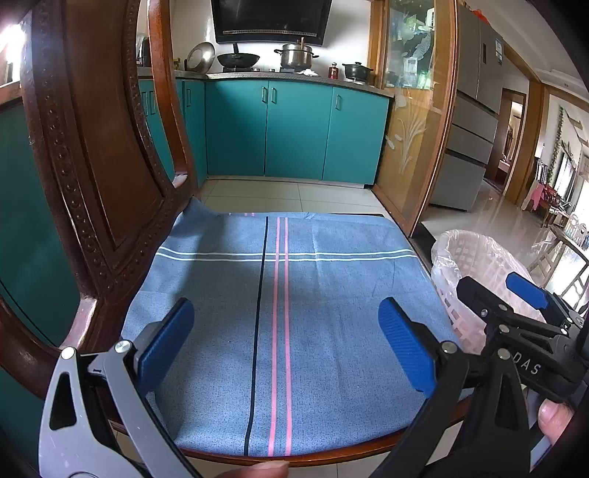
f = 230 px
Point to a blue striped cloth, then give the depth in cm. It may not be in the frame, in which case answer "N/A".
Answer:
(295, 313), 26.4 cm
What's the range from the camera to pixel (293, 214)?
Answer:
Maybe 43.2 cm.
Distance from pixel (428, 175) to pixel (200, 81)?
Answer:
About 141.7 cm, straight-line.
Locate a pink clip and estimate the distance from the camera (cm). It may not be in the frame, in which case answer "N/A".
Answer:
N/A
